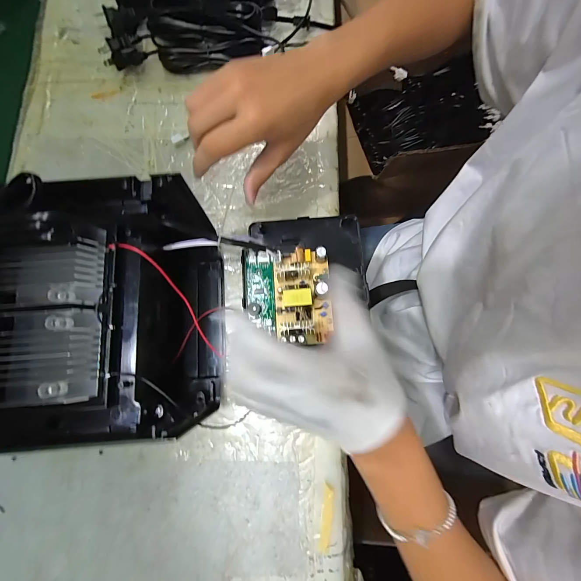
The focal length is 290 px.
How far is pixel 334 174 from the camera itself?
367mm

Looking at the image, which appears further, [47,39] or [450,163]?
[450,163]

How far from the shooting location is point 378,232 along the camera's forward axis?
55.4cm

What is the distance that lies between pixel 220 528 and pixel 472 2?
0.568 m

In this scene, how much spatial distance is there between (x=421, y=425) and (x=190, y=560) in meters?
0.333

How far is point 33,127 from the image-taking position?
37.8 centimetres

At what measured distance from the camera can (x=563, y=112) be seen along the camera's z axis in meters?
0.216

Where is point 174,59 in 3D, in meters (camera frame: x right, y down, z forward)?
(-0.150, -0.299, 0.379)

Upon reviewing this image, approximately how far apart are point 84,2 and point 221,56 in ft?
0.755

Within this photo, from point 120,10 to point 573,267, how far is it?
0.588 m

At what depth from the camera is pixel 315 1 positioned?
414 mm

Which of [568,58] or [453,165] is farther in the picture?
[453,165]

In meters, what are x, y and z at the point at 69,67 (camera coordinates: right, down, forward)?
(-0.297, -0.299, 0.393)

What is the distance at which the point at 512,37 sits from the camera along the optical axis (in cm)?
26.6

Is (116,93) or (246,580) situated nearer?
(246,580)

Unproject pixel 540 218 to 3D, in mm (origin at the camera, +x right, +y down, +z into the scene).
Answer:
(184, -53, 216)

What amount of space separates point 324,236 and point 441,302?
153 millimetres

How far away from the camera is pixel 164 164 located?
37.1cm

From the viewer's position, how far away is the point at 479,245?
28.2cm

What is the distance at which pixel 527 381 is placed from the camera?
0.203m

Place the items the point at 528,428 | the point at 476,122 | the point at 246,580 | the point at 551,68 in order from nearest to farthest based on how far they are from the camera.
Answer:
the point at 528,428, the point at 551,68, the point at 246,580, the point at 476,122

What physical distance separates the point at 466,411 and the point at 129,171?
45.0 cm

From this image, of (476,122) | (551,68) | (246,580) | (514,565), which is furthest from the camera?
(476,122)
